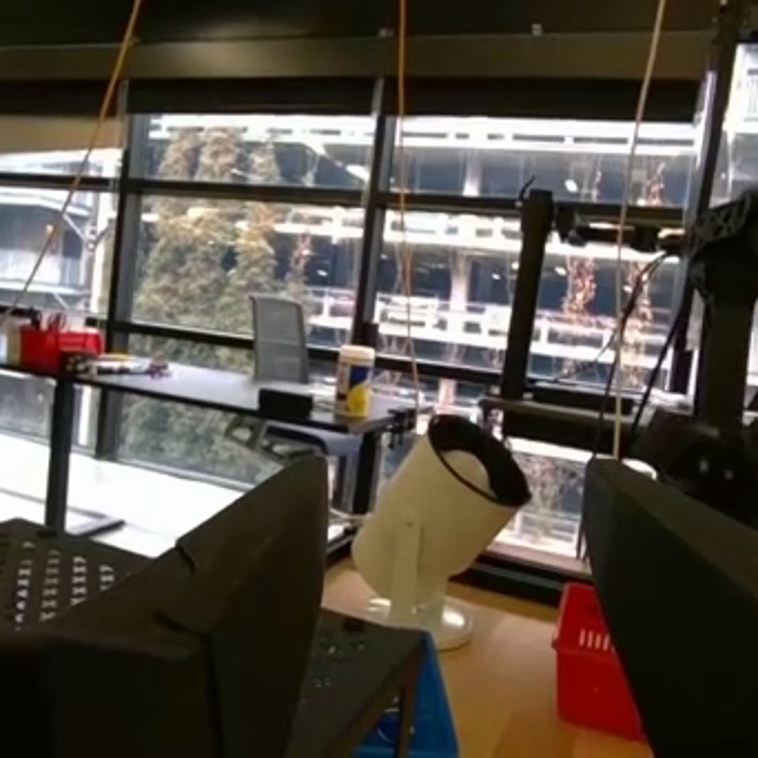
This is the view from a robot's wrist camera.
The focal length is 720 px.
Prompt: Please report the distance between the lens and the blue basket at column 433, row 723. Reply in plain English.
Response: Roughly 417 mm from the viewpoint.

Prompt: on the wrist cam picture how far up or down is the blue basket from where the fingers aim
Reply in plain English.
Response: About 283 mm down.

